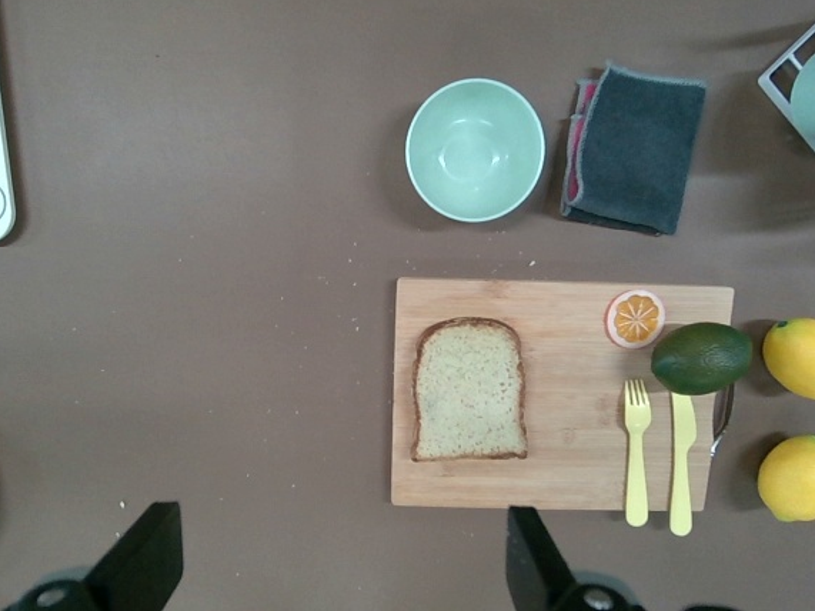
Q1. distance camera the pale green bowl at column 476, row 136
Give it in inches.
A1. 19.9 in.

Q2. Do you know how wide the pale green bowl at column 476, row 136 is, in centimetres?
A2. 11.9 cm.

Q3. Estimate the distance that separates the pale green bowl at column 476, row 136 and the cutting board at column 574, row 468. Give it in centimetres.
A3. 34.6 cm.

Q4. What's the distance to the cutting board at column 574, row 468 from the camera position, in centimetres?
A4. 56.6 cm.

